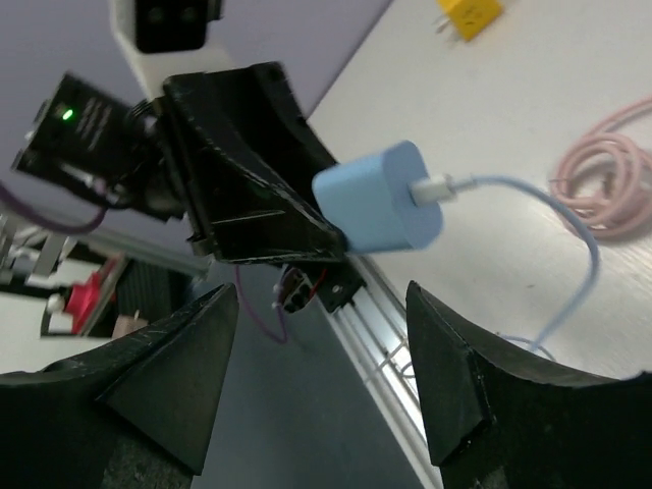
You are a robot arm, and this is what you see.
Seen from the camera, the spot at (159,380) lies at a depth of 84 mm.
The camera sees the spot at (543,64) at a depth of 450 mm.
Of the spot at (74,268) and the spot at (431,152), the more remote from the camera is the spot at (74,268).
The straight-line distance between the spot at (543,64) and the spot at (145,200) is 443 mm.
When the spot at (183,66) and the spot at (145,200) are compared by distance to the camera, the closer is the spot at (183,66).
From the viewpoint of this photo, the spot at (117,290) is 1169 mm away.
